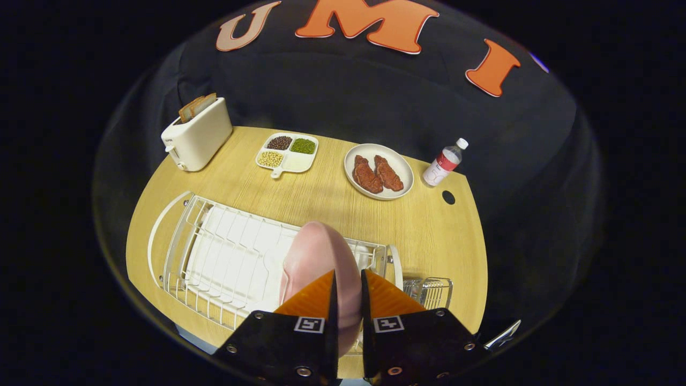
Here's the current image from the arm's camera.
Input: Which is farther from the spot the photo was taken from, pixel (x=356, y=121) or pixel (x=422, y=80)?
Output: pixel (x=356, y=121)
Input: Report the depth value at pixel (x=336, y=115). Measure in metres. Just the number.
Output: 0.476
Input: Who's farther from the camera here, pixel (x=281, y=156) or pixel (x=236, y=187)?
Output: pixel (x=281, y=156)
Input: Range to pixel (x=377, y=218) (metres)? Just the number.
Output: 0.385
